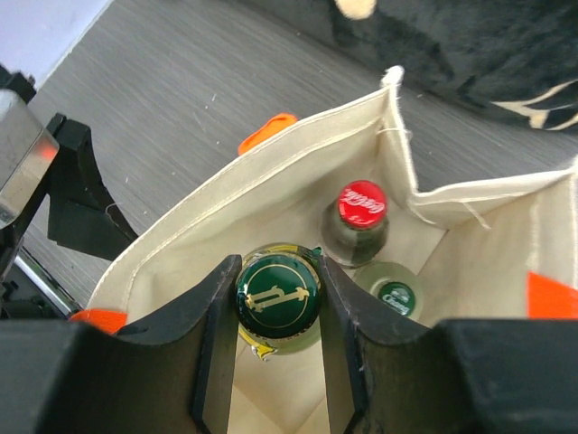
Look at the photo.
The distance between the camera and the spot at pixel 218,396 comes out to 9 cm.
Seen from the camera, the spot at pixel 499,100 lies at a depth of 34 cm.
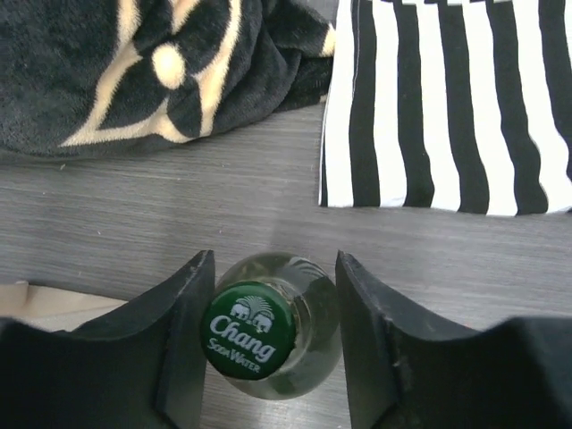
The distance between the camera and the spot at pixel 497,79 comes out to 27 cm.
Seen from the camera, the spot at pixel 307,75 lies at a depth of 28 cm.
